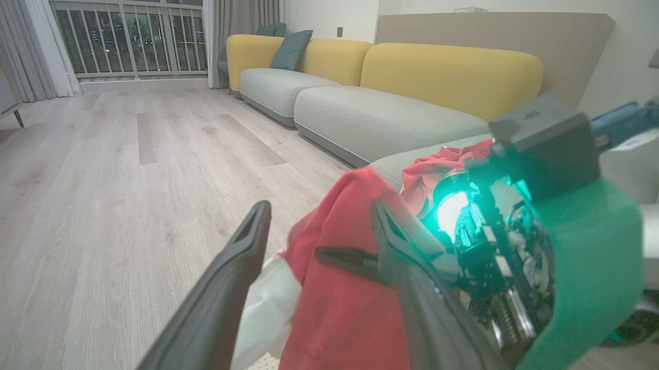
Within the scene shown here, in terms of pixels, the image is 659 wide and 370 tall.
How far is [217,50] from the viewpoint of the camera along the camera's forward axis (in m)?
3.55

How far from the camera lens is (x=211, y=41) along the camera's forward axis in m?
3.47

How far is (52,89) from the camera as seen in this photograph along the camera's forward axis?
266.2 cm

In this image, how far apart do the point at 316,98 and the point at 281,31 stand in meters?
2.48

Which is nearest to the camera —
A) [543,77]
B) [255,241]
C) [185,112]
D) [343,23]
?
[255,241]

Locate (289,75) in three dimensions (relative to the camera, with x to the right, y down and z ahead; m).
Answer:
(-0.340, -0.933, 2.292)

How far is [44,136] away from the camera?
5.446ft

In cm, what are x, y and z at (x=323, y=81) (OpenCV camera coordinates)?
(-3.1, -80.7, 211.2)

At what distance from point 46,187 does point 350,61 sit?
6.993 feet

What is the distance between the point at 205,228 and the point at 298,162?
0.71m

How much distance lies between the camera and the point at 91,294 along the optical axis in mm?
663

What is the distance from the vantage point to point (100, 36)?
3017 millimetres

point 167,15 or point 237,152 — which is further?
point 167,15

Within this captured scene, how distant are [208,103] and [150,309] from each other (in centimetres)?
261.1

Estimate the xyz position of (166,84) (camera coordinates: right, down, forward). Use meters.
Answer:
(-2.215, -1.278, 3.414)

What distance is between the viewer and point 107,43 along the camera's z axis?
3.09 metres

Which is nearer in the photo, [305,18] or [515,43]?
[515,43]

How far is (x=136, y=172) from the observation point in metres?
1.30

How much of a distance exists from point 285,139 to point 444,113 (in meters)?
1.10

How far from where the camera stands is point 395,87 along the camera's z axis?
72.28 inches

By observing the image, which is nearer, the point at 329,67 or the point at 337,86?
the point at 337,86

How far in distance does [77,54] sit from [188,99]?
1544 mm

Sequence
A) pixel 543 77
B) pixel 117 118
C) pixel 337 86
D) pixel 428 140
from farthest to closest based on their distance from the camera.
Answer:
pixel 117 118 > pixel 337 86 > pixel 543 77 > pixel 428 140
